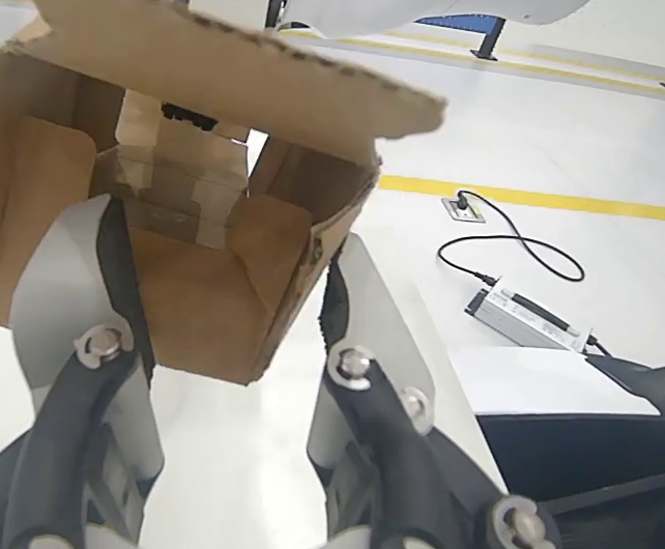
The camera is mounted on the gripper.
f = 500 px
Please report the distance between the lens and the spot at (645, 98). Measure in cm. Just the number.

343.0

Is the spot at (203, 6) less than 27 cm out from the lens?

Yep.

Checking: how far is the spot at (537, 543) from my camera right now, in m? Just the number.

0.073

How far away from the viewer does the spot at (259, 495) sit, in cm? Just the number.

26.8

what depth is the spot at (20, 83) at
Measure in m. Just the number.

0.092

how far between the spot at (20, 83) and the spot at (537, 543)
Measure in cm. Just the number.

12.2

